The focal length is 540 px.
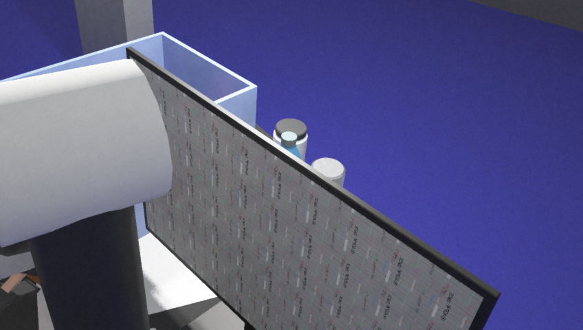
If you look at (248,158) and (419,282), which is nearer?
(419,282)

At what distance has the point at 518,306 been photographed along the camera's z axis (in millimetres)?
1810

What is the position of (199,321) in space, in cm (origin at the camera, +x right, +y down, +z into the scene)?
(-14.6, 24.8, 85.6)

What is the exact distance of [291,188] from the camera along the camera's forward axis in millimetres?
571

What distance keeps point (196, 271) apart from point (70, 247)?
47.1cm

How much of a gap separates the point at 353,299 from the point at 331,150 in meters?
1.87

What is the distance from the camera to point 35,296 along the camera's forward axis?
34.56 inches

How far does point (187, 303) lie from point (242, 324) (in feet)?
0.34

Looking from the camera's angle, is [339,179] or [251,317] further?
[339,179]

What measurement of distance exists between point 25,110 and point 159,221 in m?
0.56

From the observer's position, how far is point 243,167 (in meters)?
0.62

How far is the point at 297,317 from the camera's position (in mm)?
670

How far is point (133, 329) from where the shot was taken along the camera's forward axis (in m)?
0.46

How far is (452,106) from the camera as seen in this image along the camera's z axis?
9.263ft

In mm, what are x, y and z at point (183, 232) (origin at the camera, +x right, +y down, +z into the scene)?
(-163, 102, 812)

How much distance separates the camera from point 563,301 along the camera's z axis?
1.85 m

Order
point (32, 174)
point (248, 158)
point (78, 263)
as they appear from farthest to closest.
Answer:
point (248, 158) > point (78, 263) > point (32, 174)

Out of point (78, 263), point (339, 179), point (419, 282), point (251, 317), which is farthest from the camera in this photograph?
point (339, 179)

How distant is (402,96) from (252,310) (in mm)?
2275

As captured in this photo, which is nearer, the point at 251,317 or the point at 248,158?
the point at 248,158

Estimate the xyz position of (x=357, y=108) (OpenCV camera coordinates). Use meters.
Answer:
(0.335, -0.286, 2.725)

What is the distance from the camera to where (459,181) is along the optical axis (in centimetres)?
232.5

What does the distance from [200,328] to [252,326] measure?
0.12 m
